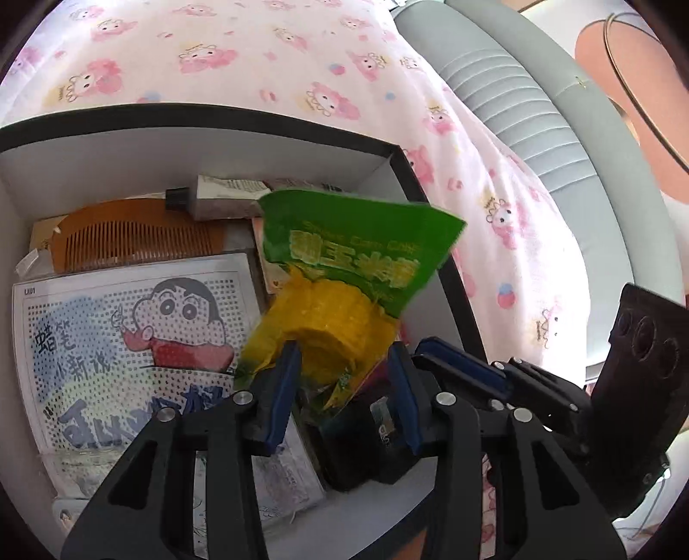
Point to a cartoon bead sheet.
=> (129,344)
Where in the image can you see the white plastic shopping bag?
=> white plastic shopping bag not found
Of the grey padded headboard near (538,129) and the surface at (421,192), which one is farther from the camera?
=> grey padded headboard near (538,129)
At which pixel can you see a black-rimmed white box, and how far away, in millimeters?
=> (302,159), 155 millimeters
